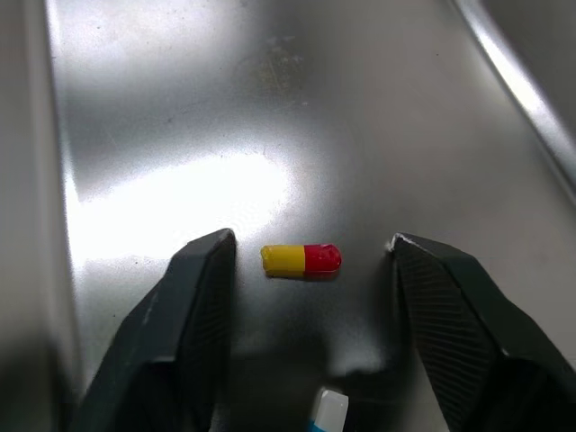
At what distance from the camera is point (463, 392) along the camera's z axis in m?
0.066

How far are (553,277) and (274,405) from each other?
0.093m

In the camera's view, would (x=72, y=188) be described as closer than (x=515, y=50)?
Yes

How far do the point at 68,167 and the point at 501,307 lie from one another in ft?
0.390

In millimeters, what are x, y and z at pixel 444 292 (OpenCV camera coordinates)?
(32, 16, 73)

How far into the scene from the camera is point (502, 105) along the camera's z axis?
0.130 metres

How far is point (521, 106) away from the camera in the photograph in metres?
0.130

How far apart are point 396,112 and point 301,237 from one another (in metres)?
0.058

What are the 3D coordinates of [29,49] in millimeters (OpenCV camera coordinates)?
(-91, -59, 122)

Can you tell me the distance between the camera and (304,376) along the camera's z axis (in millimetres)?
94

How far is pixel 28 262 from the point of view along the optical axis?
9.8cm

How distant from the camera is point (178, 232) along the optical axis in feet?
0.337

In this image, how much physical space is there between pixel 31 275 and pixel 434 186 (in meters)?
0.124

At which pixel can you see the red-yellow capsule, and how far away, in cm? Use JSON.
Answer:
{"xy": [300, 260], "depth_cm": 9.9}

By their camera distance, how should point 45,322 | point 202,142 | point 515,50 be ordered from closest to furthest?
1. point 45,322
2. point 202,142
3. point 515,50

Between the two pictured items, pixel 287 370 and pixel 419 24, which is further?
pixel 419 24

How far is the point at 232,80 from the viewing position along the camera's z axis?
0.122m

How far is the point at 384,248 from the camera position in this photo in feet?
0.354
